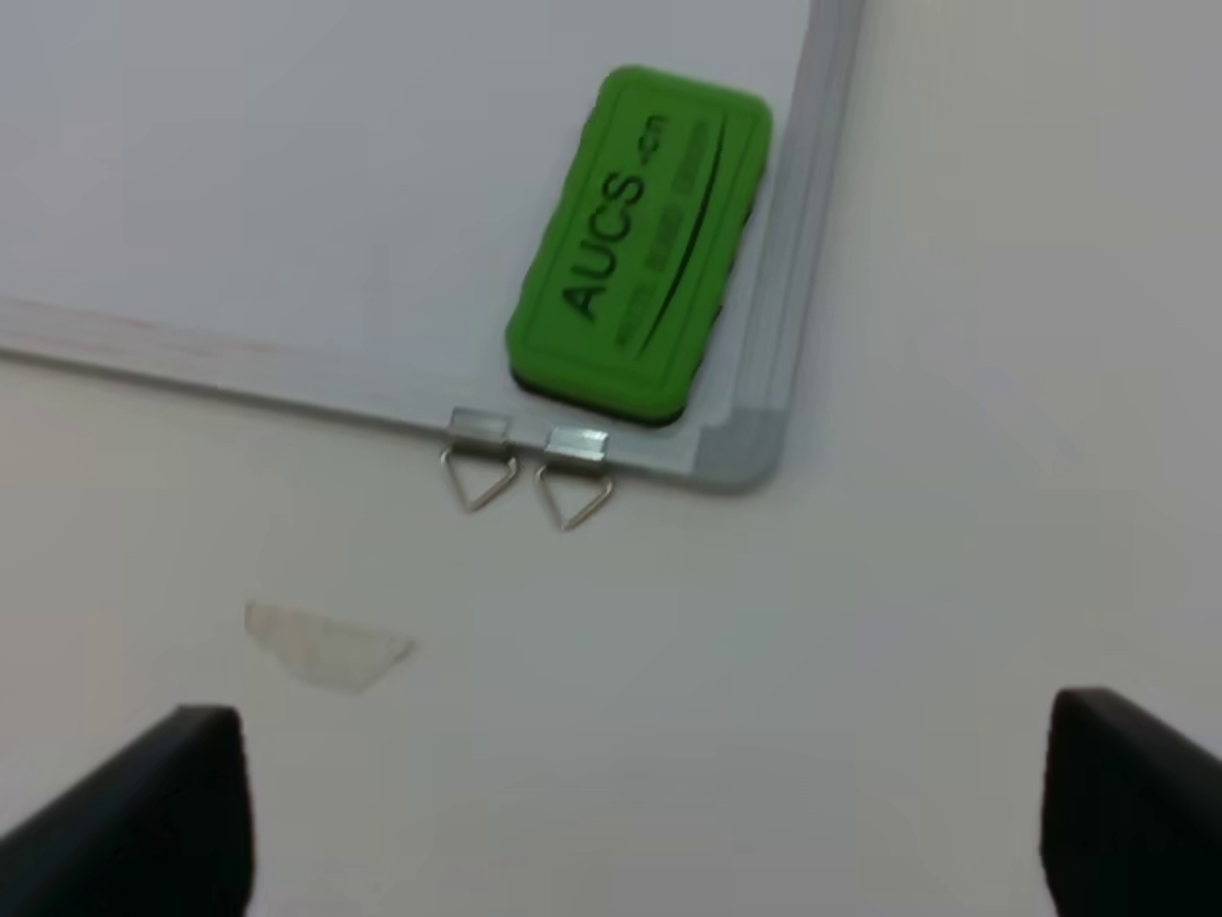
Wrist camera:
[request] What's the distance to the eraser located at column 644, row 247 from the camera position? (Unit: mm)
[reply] 364 mm
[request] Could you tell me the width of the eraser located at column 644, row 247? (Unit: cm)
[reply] 5.9 cm
